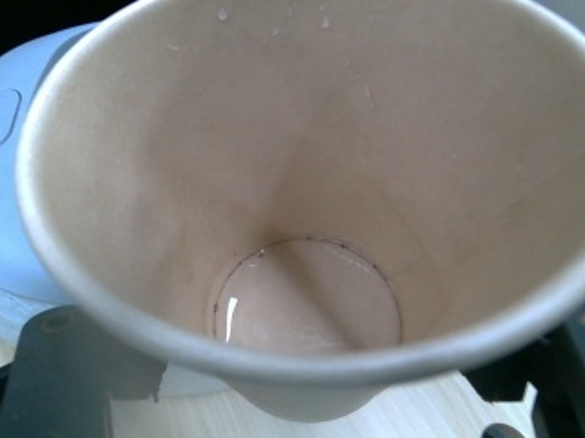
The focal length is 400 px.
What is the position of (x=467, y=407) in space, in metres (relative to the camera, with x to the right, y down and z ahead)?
(0.158, 0.172, 0.370)

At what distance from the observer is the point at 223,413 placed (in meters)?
0.341

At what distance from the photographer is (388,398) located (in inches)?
14.29

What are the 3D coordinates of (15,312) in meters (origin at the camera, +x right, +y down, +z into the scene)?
(-0.103, 0.035, 0.139)

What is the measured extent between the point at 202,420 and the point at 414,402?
7.47 inches

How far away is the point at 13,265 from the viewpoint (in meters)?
0.134

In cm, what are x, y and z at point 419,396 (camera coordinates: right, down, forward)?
(11.5, 16.3, 36.9)

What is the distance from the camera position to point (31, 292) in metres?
0.135

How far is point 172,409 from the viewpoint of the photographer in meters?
0.336

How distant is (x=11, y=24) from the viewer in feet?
3.879

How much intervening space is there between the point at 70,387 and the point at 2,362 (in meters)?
0.373

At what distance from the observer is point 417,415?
14.12 inches

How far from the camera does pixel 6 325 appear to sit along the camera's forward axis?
0.147 meters

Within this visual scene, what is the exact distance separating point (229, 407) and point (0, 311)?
0.248m

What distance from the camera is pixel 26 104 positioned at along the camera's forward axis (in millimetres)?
174
